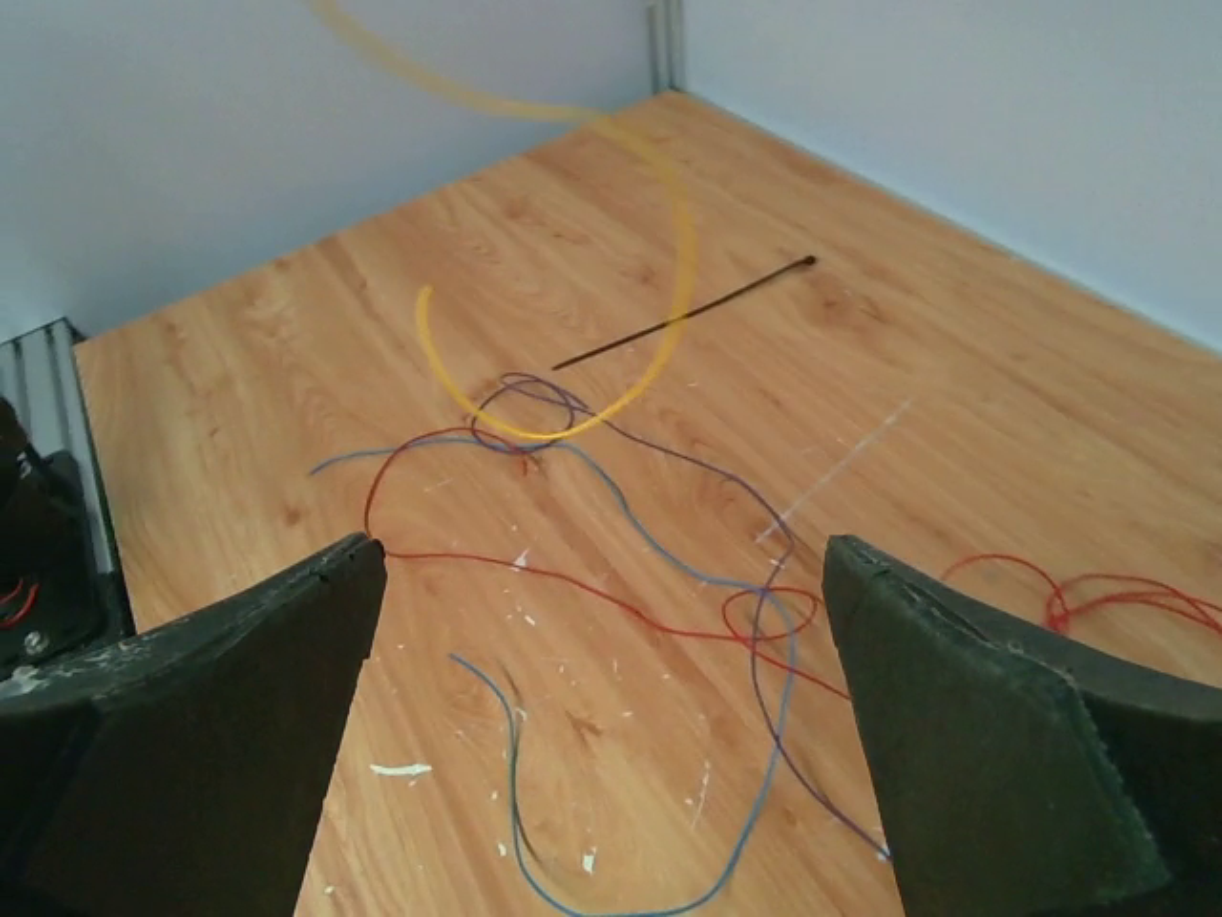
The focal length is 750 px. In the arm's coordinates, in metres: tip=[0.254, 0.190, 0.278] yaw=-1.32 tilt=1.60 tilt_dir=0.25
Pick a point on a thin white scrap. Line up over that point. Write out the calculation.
Thin white scrap: pixel (409, 768)
Where the gripper would land: (651, 874)
Offset right in the image ≈ -0.128 m
Offset up in the image ≈ 0.053 m
Image right, in the arm's axes = (cos(yaw), sin(yaw)) = (cos(-1.32), sin(-1.32)) = (0.248, -0.969)
Image up, in the arm's axes = (-sin(yaw), cos(yaw)) = (0.969, 0.248)
Move = offset right × image right + offset up × image up = -0.128 × (0.248, -0.969) + 0.053 × (0.969, 0.248) = (0.020, 0.137) m
Goal = tip + move = (0.254, 0.190) + (0.020, 0.137) = (0.274, 0.327) m
Distance to move = √(0.020² + 0.137²) = 0.138 m
Lined up before the move (within 0.02 m)? 0.138 ≥ 0.02, so no
